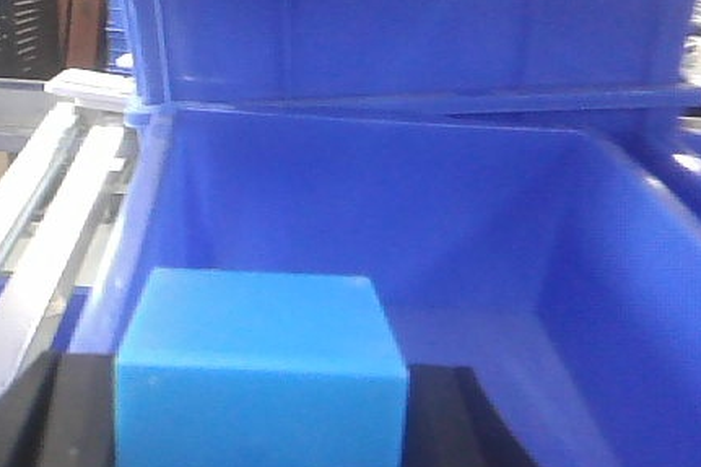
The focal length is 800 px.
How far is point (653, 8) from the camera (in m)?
0.62
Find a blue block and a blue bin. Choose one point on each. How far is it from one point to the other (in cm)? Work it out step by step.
Blue block: pixel (262, 443), depth ~ 9.8 cm
Blue bin: pixel (576, 262), depth ~ 60.8 cm
Offset in the image plane ~ 25.4 cm
Depth offset = 60.8 - 9.8 = 51.0 cm
Straight-line distance = sqrt(offset in the image plane**2 + depth offset**2) = sqrt(25.4**2 + 51.0**2) = 57.0 cm
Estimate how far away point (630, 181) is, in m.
0.54
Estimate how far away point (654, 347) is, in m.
0.50
